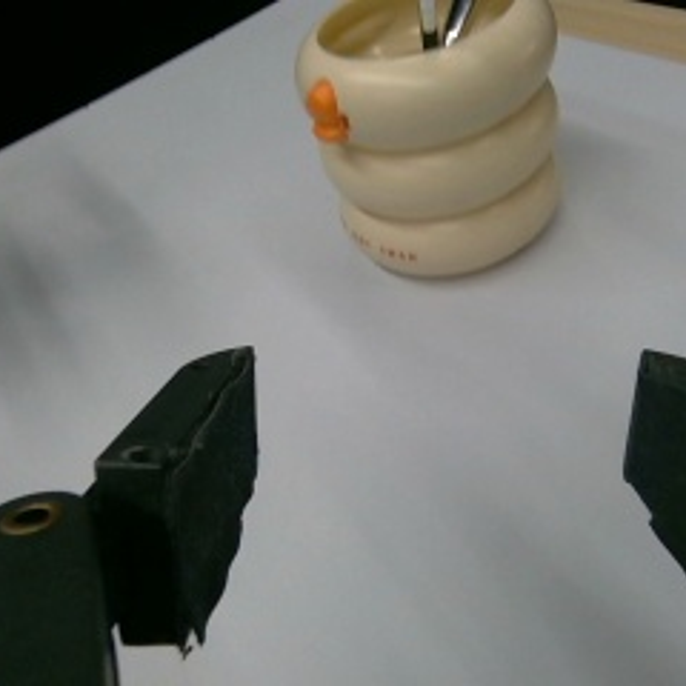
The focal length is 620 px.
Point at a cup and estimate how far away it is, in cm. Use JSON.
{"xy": [435, 121], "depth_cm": 21.5}
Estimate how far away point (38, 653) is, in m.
0.049
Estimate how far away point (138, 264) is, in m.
0.343
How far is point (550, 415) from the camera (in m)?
0.221
